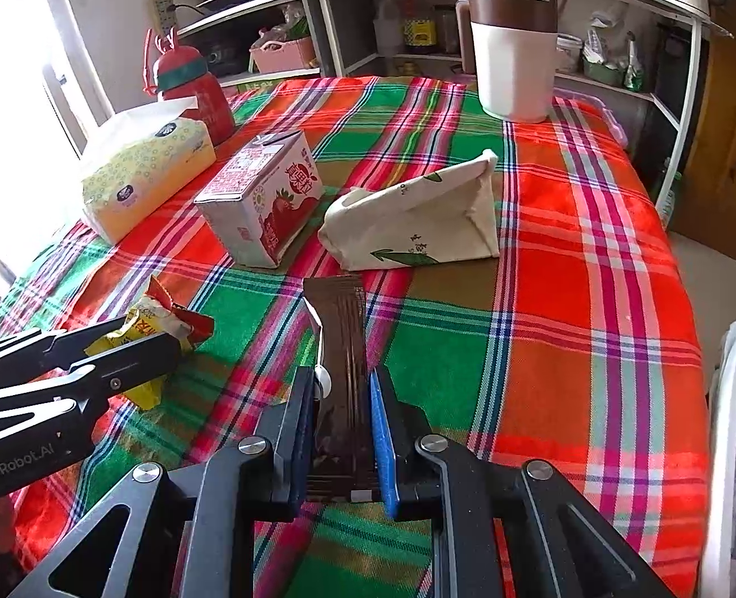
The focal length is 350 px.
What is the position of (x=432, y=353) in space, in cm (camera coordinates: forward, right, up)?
(14.7, 2.8, -2.3)

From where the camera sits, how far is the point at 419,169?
9.35 inches

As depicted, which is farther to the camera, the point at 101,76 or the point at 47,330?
the point at 101,76

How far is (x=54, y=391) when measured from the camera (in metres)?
0.079

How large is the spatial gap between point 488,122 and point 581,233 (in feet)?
0.543

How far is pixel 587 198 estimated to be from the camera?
198mm

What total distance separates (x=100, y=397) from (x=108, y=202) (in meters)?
0.199

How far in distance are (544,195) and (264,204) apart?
17.5cm

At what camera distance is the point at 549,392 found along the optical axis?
4.97 inches

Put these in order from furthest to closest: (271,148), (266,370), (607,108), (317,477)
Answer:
(607,108), (271,148), (266,370), (317,477)

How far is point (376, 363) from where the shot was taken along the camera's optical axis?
14.7 cm

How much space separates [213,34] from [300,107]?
43.08 inches

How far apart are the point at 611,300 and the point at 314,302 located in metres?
0.147

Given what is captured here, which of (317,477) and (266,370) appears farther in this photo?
(266,370)

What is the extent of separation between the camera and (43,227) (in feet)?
2.834

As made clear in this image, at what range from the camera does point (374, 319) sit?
16.2cm

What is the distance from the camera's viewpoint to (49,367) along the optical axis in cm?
11.7

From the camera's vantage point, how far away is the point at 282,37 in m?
0.809

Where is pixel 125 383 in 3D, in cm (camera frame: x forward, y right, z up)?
(10.9, -9.4, -3.4)

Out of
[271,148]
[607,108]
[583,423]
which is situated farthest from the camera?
[607,108]

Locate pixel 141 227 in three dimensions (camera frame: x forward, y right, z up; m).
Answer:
(0.249, -0.193, 0.061)

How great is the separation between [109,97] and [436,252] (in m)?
1.342

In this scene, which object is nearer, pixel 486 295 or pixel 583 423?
pixel 583 423
